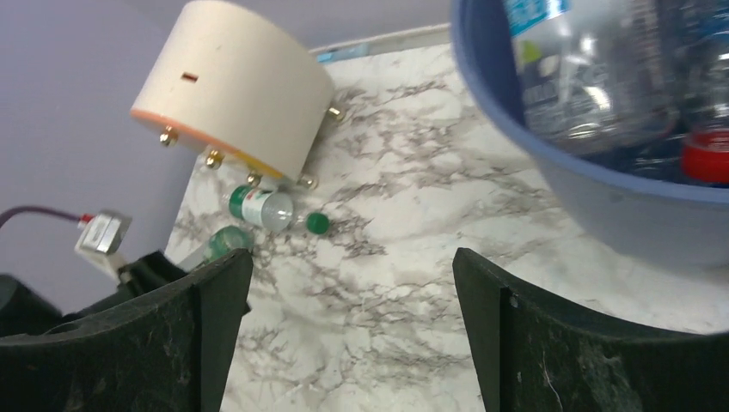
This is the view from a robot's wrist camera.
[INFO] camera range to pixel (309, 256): 57.8 centimeters
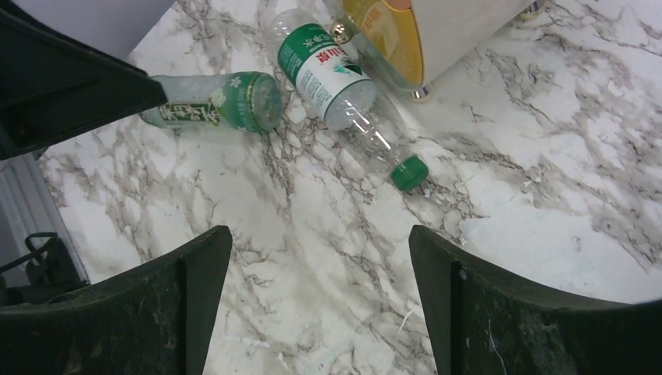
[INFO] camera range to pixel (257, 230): 38.0 centimeters
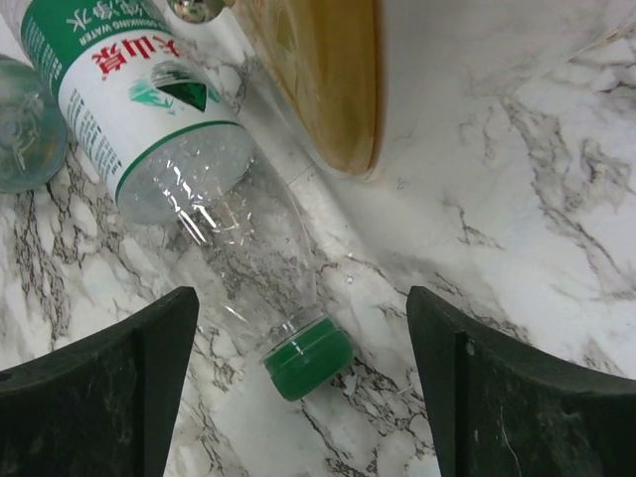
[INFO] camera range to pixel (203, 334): 20.3 centimeters
